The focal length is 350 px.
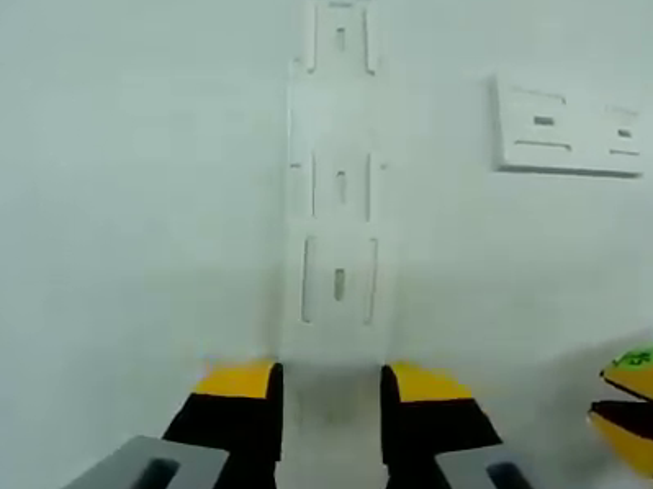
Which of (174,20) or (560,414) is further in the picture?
(560,414)

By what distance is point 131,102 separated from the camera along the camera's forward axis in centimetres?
11.6

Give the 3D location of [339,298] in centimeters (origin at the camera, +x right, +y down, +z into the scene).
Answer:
(0.5, 2.0, 12.7)

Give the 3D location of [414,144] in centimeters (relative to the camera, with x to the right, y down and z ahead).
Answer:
(3.3, -3.6, 12.1)

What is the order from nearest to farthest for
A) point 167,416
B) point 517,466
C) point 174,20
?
point 517,466
point 174,20
point 167,416

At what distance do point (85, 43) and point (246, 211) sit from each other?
0.377 feet

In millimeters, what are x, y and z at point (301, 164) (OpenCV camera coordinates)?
(-9, -28, 121)

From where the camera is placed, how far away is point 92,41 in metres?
0.111

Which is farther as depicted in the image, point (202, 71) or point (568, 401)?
point (568, 401)

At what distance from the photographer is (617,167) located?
0.123 m

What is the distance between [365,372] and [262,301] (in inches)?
1.93

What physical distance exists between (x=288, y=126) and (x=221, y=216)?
4.1 centimetres

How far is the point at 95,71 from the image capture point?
11.3cm

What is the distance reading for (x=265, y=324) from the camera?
127 mm

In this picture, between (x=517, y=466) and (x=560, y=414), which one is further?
(x=560, y=414)

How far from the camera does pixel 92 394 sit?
13.1 cm

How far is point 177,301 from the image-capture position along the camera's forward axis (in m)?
0.126

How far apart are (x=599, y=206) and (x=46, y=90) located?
272 mm

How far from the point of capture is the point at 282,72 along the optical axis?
0.382ft

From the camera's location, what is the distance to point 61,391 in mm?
130

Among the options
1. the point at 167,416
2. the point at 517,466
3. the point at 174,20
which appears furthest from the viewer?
the point at 167,416

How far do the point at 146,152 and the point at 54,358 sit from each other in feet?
0.386

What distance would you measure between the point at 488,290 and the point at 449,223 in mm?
33
